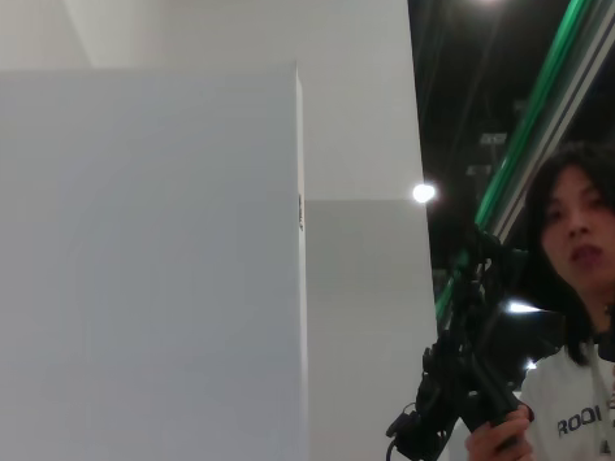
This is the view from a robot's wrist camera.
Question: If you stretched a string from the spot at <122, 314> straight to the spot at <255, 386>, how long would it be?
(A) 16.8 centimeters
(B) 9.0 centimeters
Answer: A

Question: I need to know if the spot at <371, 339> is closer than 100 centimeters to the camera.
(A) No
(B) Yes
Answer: A

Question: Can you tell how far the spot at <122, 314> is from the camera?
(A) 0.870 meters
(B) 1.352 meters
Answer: A

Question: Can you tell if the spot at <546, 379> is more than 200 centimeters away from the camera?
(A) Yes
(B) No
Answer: B

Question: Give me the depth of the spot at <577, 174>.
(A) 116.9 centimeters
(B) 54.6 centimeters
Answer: A

